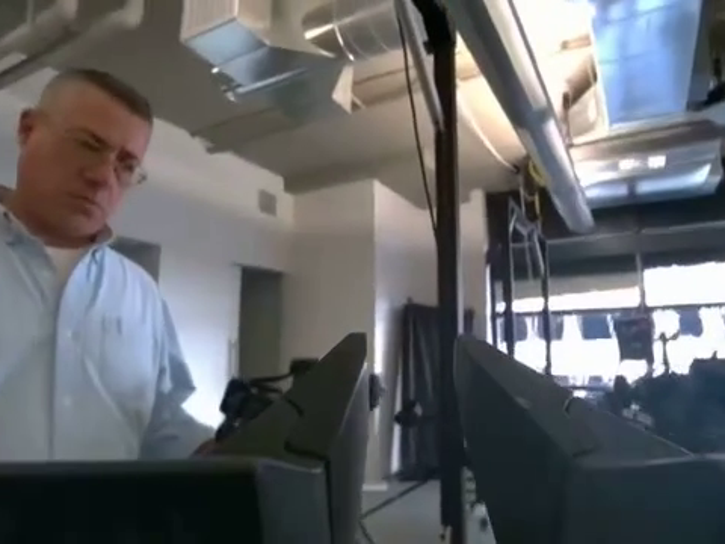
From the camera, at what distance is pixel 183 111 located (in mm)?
4005

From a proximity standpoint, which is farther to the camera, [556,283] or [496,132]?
[556,283]

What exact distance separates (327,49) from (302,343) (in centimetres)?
303.7

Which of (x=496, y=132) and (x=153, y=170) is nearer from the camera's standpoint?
(x=153, y=170)

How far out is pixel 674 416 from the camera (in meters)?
0.505

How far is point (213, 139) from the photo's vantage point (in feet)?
14.852

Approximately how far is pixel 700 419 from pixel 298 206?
5.174m

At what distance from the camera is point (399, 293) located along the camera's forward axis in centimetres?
511.8

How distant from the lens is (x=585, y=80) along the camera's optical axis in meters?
3.843

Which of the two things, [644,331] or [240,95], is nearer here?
[240,95]

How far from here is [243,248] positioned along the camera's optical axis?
479.6 centimetres

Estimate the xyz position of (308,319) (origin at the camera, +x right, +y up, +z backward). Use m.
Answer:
(-0.540, -0.482, -5.009)

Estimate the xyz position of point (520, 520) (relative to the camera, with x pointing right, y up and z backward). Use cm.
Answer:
(2.4, -3.8, -7.3)

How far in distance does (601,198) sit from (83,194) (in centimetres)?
505.9

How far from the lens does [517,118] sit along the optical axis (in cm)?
269.1

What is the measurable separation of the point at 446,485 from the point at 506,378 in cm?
84.8

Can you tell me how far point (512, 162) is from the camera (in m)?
5.064
